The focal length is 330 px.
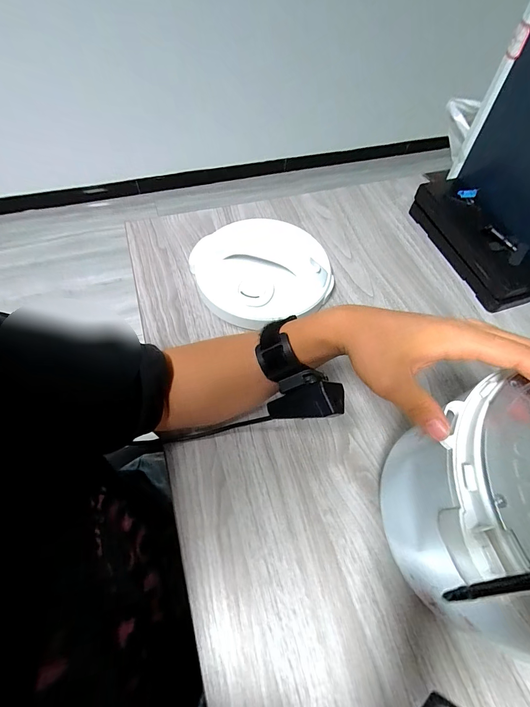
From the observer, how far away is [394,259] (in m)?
0.540

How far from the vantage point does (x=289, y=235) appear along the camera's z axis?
494 millimetres

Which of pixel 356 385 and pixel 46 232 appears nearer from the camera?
pixel 356 385

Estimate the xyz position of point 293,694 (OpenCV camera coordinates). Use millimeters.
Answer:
(25, 295, 292)

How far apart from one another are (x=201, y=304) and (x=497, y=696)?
1.684ft

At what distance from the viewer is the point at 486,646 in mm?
312

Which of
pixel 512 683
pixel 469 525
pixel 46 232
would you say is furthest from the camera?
pixel 46 232

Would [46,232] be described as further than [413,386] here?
Yes

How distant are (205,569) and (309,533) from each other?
11.0 cm

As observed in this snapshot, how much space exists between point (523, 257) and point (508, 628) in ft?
1.544

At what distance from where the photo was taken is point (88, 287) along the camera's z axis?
137.5 cm

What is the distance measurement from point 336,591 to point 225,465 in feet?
0.539

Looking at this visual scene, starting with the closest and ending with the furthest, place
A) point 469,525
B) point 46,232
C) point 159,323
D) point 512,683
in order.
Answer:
point 469,525 → point 512,683 → point 159,323 → point 46,232

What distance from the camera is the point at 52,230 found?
1544 mm

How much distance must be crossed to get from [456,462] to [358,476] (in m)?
0.175

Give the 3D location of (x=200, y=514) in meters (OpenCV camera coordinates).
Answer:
(-0.068, 0.171, 0.356)

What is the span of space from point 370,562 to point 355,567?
1.7 centimetres

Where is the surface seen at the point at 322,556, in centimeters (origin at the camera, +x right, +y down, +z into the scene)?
(5.9, 20.6, 34.0)

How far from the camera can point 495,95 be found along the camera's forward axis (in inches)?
18.09

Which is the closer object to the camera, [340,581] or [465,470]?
[465,470]

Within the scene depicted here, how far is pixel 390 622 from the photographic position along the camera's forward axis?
31.7 cm

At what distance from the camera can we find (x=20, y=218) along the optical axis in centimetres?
157.6

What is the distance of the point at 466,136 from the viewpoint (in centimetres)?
52.8
